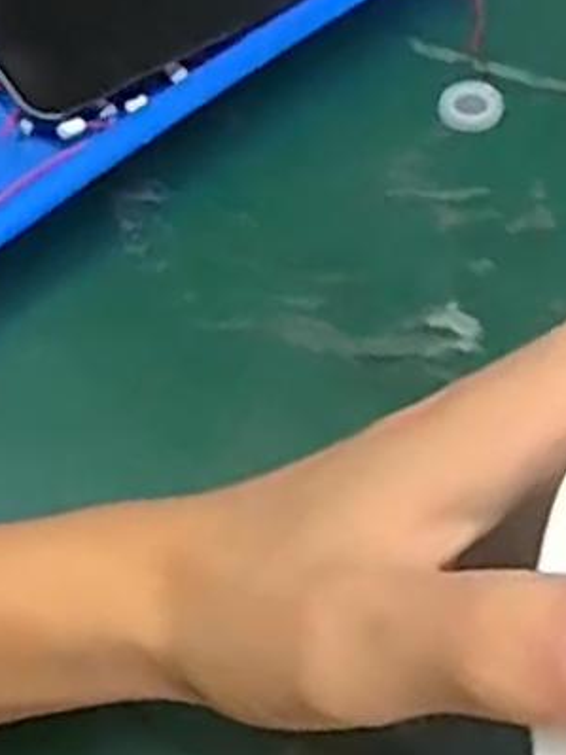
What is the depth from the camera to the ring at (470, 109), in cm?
39.4
